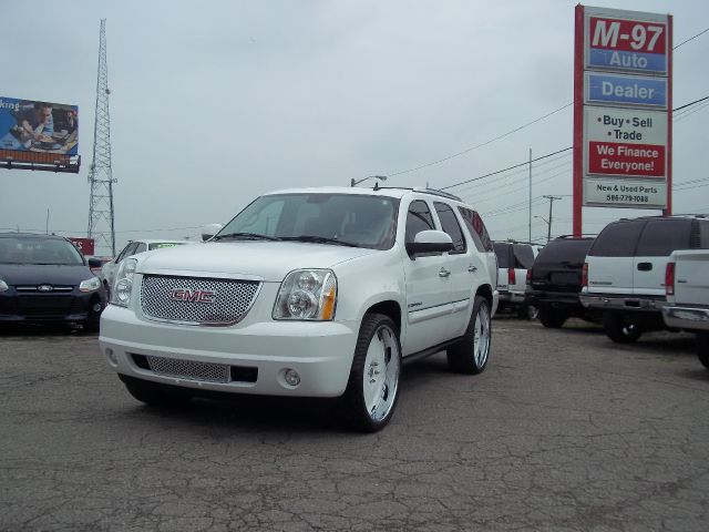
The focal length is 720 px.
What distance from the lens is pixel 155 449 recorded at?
458cm

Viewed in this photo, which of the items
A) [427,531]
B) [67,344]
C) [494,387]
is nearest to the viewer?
[427,531]

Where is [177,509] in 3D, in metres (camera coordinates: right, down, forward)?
(-0.88, 1.21, 3.58)

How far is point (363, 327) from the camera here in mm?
5059

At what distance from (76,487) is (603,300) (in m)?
8.58

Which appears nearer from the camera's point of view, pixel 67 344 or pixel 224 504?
pixel 224 504

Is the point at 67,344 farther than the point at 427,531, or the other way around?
the point at 67,344

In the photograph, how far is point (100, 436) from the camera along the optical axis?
4.85 meters

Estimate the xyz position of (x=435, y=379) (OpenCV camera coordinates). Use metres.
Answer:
(0.85, 1.18, 7.48)

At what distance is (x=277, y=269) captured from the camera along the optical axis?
187 inches

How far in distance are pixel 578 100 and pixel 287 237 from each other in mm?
13545

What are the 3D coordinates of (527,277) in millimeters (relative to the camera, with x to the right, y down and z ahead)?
(3368, 226, 13953)

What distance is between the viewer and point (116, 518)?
3447 mm

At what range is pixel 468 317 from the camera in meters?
7.43

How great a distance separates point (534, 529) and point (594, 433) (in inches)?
81.3

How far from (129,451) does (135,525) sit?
3.97ft

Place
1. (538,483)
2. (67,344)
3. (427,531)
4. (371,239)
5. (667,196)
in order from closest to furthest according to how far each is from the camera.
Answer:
(427,531) < (538,483) < (371,239) < (67,344) < (667,196)

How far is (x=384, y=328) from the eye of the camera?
5363 millimetres

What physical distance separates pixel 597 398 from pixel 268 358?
3.58 meters

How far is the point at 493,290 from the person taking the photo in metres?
8.27

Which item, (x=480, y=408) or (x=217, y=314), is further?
(x=480, y=408)

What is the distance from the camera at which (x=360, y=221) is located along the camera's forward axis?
6016 millimetres

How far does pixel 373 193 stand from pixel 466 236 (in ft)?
5.47
